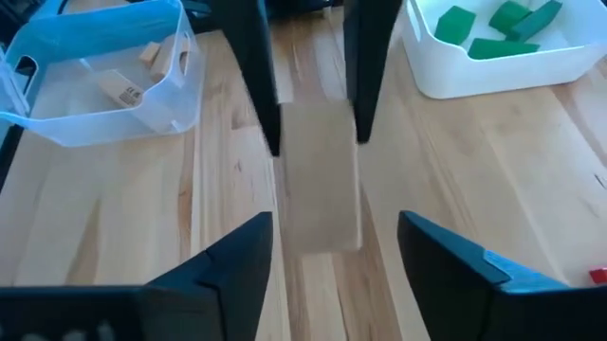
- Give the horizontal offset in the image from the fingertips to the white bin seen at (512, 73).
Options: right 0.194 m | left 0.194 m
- right 0.194 m
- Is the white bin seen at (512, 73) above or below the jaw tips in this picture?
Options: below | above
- above
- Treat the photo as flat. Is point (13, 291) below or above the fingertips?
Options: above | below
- below
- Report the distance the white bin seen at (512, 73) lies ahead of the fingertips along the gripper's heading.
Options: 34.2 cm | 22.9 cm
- 22.9 cm
